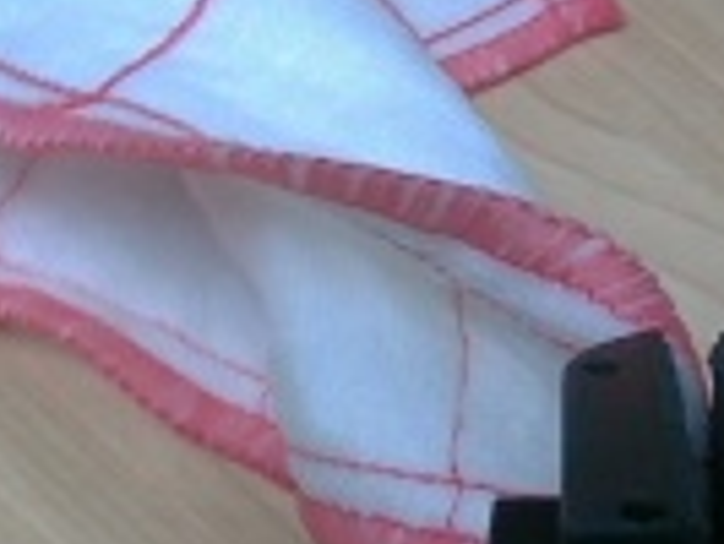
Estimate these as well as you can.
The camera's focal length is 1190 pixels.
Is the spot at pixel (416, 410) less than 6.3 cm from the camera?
no
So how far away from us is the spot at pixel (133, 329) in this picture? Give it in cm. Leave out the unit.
15.4
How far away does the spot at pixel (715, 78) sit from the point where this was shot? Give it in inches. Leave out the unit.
7.4
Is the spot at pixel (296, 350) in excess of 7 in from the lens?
no
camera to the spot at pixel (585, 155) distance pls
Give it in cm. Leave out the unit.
18.0
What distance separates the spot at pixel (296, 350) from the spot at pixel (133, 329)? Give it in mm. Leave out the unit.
28
